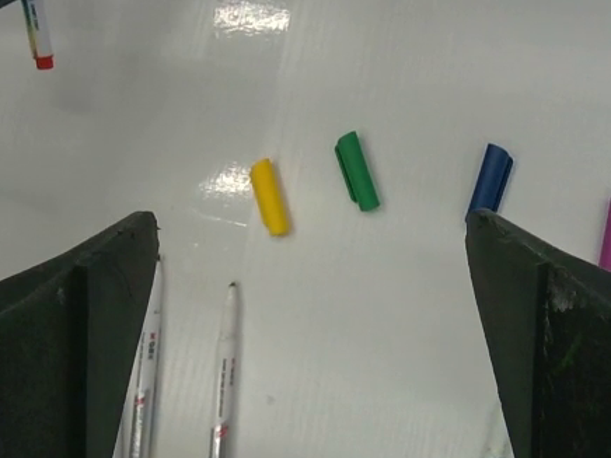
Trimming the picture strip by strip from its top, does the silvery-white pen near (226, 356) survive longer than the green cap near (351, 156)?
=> Yes.
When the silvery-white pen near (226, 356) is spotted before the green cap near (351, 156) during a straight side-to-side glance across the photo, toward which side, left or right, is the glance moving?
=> Right.
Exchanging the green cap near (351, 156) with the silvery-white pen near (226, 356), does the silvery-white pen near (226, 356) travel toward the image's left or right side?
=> Right.
